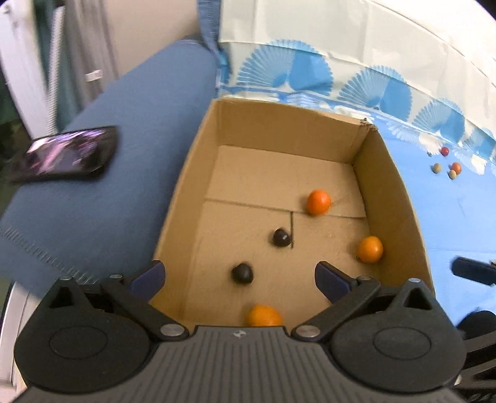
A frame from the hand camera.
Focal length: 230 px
Suppose a tracker confused the two and placed the phone at (x=81, y=153) at the orange at (x=371, y=248)'s location. In the image, is its error toward the right or left? Answer: Right
If this picture were rotated 180 degrees, would the phone at (x=81, y=153) end up to the left or right of the orange at (x=371, y=248)? Answer: Right
